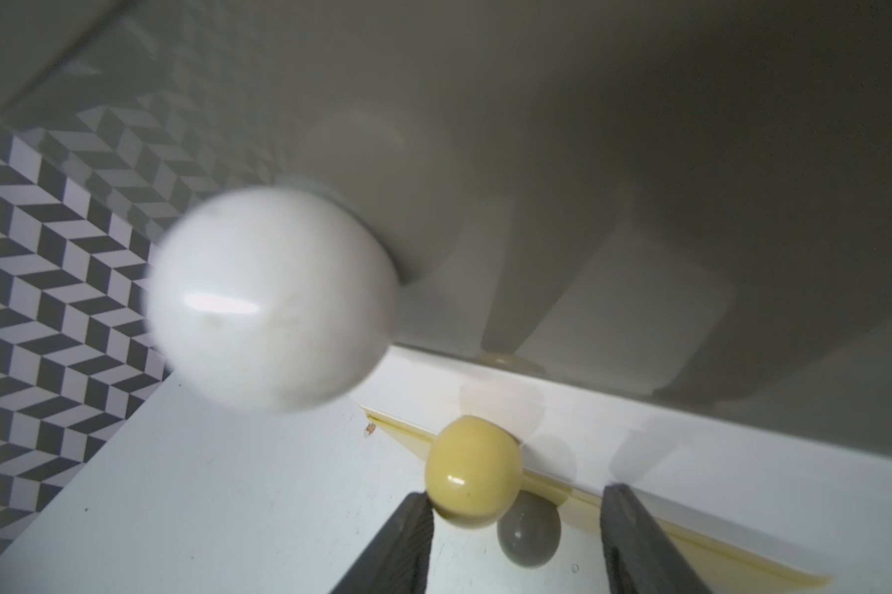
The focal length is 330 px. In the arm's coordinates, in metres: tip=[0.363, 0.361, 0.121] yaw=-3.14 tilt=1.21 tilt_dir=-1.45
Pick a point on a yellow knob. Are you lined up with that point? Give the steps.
Yellow knob: pixel (473, 470)
Spot straight below the gripper: (514, 502)
Offset right in the picture: about -0.009 m
Offset up in the picture: about 0.005 m
Picture right, in the arm's axes = (cos(yaw), sin(yaw)) = (cos(-3.14), sin(-3.14)) = (-1.000, -0.002)
Picture up, in the arm's axes = (-sin(yaw), cos(yaw)) = (0.002, -1.000)
Move = offset right * picture right + offset up * picture up = -0.009 * (-1.000, -0.002) + 0.005 * (0.002, -1.000) = (0.009, -0.005) m
Target = tip + move = (0.363, 0.361) + (0.009, -0.005) = (0.372, 0.356) m
Distance to move = sqrt(0.009^2 + (-0.005)^2) = 0.010 m
Lined up (within 0.02 m)? 0.010 < 0.02, so yes
